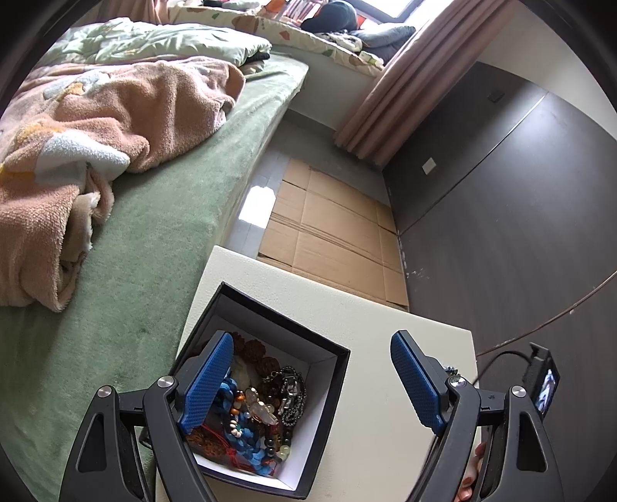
What depth would a depth sensor at the camera report for point 415,163? Use a full sentence.
The image puts point 415,163 at a depth of 49.7 in.

what is distance of the black box to the camera
Use a full sentence.
The range from the camera to the black box is 7.7 in.

How far is the curtain at 389,97 to point 481,237? Use a full sentence.
Measured point to point, the curtain at 389,97 and point 481,237 are 37.9 in apart.

Of the two, the green sheet at 161,231 and point 351,206, which one is farther back? Use a full sentence.
Of the pair the green sheet at 161,231 and point 351,206, the one farther out is point 351,206.

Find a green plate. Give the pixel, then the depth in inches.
No green plate in view, so I can't say.

From the camera, how far is point 171,233? Use a full sentence.
The distance between the lens and point 171,233 is 8.1 in.

Is distance camera to the dark wall at 501,194 smaller than 14 in?
No

